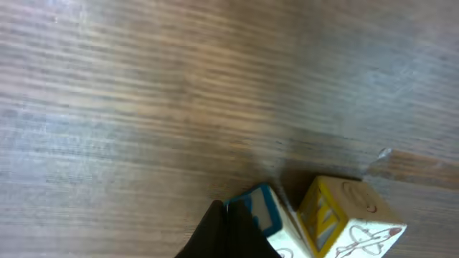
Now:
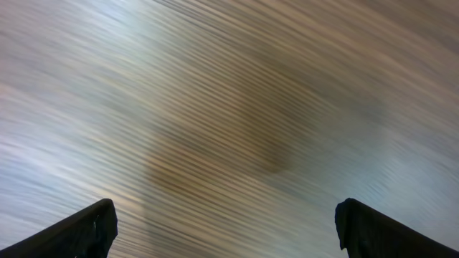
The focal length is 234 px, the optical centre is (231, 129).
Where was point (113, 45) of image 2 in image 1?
out of view
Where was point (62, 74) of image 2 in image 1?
out of view
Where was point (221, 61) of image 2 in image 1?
out of view
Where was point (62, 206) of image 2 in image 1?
out of view
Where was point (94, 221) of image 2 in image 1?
on the gripper
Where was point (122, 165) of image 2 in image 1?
out of view
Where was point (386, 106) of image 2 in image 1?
out of view
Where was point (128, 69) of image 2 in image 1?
out of view
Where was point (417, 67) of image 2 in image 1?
out of view
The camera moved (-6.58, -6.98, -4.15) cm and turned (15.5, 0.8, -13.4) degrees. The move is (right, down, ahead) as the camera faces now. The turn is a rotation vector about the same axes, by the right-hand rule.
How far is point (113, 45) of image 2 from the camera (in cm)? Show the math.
In image 1: out of view, so can't triangulate
Depth by eye ≈ 10.4 cm
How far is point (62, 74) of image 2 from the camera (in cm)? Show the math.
In image 1: out of view, so can't triangulate
Depth by eye ≈ 10.5 cm
